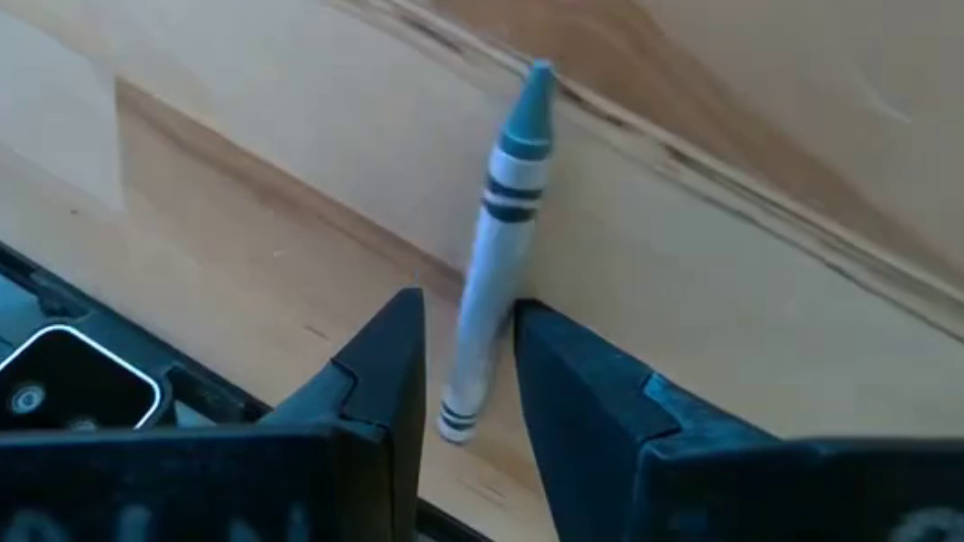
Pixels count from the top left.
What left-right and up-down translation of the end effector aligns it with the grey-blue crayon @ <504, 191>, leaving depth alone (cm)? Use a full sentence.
Depth aside, aligning with the grey-blue crayon @ <504, 191> needs a move of 0.1 cm to the right and 2.8 cm up.
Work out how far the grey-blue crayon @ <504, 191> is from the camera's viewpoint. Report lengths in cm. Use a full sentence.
The grey-blue crayon @ <504, 191> lies at roughly 8.8 cm from the camera.
